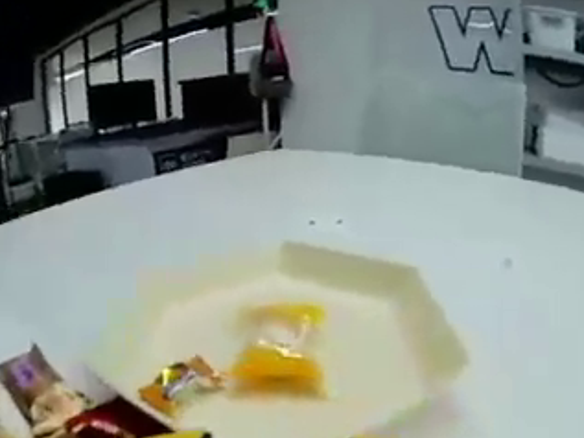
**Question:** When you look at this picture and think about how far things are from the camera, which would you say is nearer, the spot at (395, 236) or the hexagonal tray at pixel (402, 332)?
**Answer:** the hexagonal tray at pixel (402, 332)

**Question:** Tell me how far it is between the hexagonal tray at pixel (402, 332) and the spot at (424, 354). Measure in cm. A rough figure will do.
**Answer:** 3 cm

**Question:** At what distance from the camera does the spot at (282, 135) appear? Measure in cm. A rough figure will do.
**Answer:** 273 cm

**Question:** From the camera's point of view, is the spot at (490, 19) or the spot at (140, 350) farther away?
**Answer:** the spot at (490, 19)

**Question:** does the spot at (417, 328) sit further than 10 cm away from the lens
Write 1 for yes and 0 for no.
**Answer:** 1

